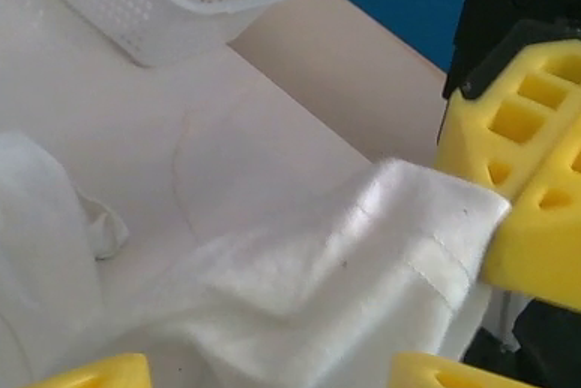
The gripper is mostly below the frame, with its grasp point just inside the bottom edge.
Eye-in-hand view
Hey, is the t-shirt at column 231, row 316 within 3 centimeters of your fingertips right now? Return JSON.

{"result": true}

